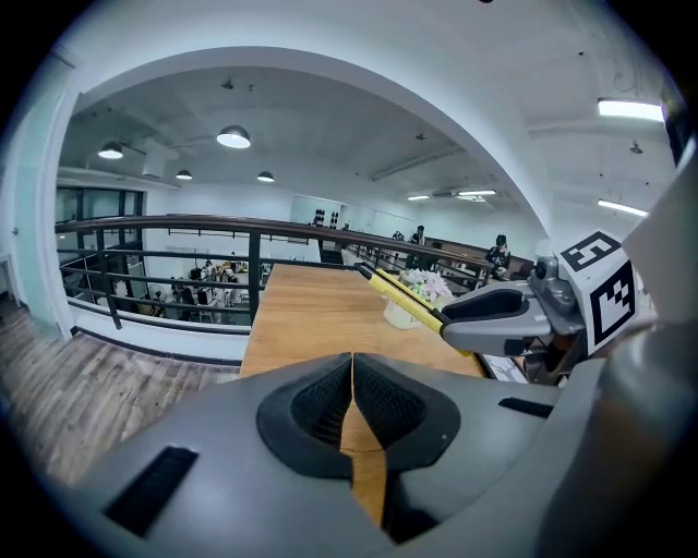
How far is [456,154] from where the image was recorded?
3.039 meters

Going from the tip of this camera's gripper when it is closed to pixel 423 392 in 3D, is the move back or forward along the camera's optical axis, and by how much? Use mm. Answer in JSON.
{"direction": "back", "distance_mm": 56}

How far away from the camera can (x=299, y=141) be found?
3.788 meters

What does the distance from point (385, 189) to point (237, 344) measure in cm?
697.4

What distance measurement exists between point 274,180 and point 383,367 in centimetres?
639.1

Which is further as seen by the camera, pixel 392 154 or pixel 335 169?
pixel 335 169

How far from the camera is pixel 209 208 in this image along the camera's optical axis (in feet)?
14.534

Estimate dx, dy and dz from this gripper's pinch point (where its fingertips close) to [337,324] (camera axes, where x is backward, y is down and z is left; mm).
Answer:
(-327, 78, 40)

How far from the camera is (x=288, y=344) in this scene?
0.322 meters

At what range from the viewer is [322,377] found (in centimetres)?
7.6

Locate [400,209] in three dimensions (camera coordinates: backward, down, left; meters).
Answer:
(-6.495, -2.823, -2.177)

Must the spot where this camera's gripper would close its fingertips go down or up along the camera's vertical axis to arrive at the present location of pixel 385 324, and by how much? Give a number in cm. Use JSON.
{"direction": "down", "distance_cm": 9.3}

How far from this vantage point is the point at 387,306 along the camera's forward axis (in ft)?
1.672

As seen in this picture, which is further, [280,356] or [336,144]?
[336,144]

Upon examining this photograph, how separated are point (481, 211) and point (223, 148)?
874.3 cm

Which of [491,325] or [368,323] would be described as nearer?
[491,325]

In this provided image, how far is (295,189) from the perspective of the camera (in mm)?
5305

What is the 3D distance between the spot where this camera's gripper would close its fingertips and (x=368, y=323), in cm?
37.6

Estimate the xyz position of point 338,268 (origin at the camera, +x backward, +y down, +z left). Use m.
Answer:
(-1.066, -0.051, 0.069)

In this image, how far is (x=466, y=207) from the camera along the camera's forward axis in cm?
506.3

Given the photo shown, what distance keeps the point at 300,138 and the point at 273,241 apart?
3.577 m

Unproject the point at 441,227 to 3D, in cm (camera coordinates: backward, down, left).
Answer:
(-588.9, -195.8, -364.9)

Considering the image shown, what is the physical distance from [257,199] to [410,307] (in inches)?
256.01

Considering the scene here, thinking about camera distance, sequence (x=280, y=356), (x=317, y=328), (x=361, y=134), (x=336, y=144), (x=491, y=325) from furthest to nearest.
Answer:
(x=336, y=144), (x=361, y=134), (x=317, y=328), (x=280, y=356), (x=491, y=325)

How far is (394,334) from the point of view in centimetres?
43.8

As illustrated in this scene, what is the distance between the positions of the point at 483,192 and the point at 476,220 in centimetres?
122.4

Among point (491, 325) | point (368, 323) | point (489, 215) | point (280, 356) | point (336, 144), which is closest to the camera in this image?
point (491, 325)
